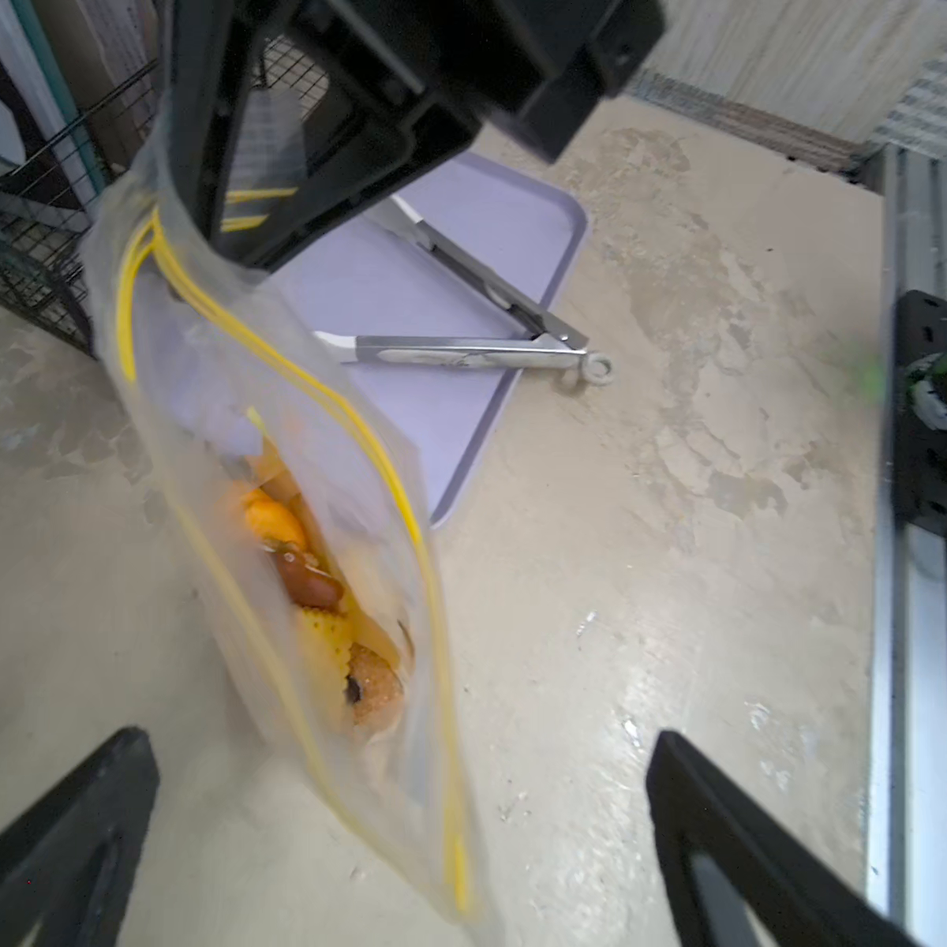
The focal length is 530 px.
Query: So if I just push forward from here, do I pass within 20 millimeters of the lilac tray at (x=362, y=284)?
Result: nope
